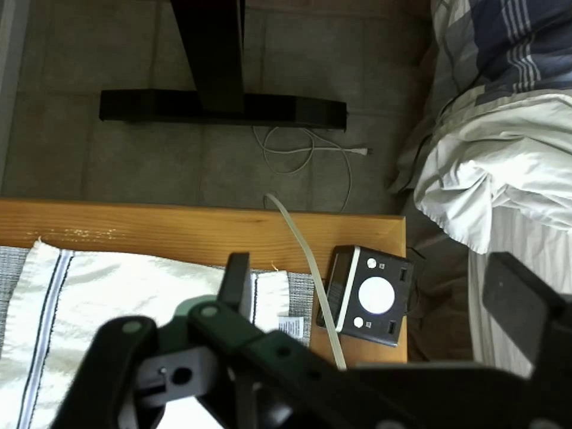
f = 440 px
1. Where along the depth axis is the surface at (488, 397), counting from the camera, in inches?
3.4 inches
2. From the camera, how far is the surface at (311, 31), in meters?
1.301 meters
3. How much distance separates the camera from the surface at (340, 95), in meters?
1.277 meters
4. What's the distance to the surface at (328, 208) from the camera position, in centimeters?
122.2 centimeters
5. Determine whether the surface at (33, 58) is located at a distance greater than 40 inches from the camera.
yes
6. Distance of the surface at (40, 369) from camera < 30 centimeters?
no
